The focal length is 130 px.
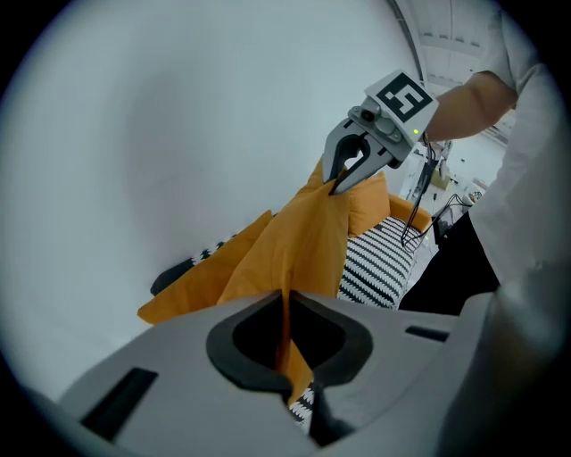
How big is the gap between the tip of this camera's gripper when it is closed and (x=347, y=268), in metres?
0.69

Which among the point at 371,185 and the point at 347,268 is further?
the point at 371,185

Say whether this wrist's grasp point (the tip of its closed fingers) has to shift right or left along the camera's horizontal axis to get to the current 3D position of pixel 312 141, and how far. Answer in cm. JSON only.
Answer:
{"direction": "right", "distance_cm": 13.0}

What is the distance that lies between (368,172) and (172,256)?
2.042ft

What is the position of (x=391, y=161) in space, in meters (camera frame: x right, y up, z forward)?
(0.151, 0.094, 0.150)

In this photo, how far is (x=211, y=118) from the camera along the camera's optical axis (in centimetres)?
30.0

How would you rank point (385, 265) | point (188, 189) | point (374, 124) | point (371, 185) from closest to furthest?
point (374, 124) < point (188, 189) < point (385, 265) < point (371, 185)

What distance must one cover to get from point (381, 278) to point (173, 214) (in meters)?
0.96

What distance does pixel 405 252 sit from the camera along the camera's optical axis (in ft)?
2.40

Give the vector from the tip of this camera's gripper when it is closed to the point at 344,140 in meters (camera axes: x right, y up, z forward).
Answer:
(0.081, 0.182, 0.060)

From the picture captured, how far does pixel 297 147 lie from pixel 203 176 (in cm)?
41.2

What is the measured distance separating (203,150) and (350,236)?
92.4cm

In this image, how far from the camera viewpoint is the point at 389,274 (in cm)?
62.2

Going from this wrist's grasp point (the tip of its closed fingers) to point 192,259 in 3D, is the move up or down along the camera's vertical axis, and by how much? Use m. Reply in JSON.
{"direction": "down", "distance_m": 0.075}

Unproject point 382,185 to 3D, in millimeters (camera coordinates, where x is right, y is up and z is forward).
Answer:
(760, 326, 889)

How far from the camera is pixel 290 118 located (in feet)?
1.49

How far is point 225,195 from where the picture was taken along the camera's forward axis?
0.46m

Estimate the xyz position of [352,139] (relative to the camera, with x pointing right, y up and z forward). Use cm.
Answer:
(10.2, 13.0, 16.7)

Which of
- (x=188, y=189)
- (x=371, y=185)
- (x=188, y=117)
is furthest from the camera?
(x=371, y=185)

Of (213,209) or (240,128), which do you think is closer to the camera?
(240,128)

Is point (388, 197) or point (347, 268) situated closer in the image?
point (347, 268)

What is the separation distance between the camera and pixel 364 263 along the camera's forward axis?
697mm

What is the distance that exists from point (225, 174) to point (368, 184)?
2.912 feet

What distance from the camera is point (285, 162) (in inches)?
21.75

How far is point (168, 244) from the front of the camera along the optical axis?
38.7cm

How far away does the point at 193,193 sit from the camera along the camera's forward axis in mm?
378

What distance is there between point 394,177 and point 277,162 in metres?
1.38
